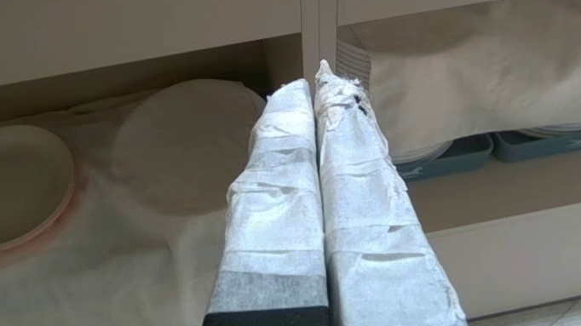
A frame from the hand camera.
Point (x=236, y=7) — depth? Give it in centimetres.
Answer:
Around 40.6 centimetres.
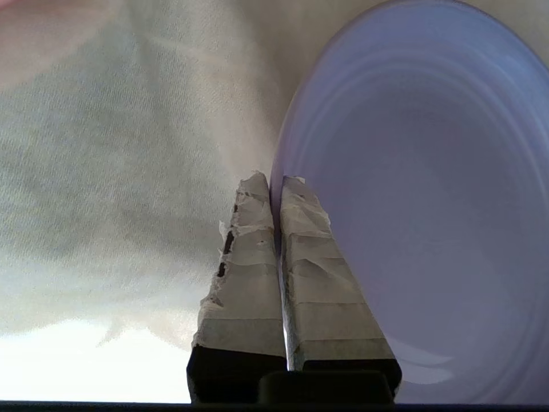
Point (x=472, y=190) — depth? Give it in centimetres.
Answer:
Around 20.8 centimetres.
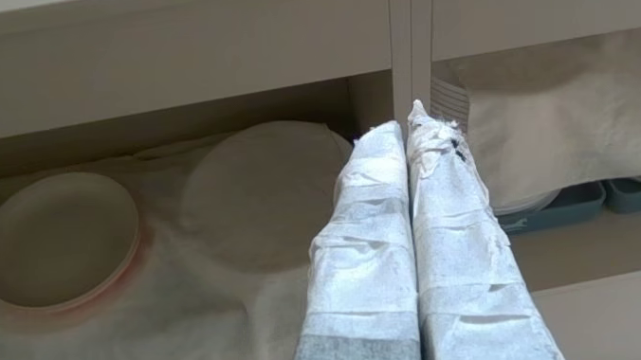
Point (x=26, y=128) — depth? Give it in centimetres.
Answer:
Around 44.0 centimetres.
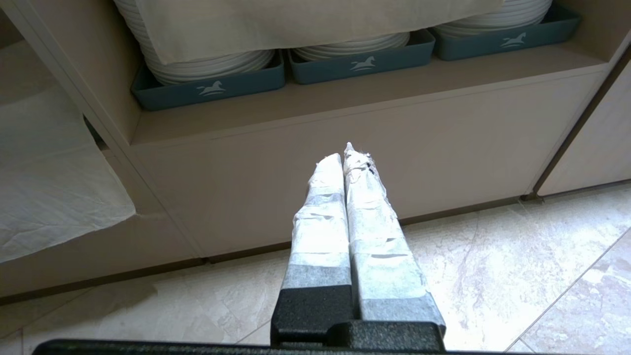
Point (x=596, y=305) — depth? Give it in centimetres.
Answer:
Around 64.0 centimetres.
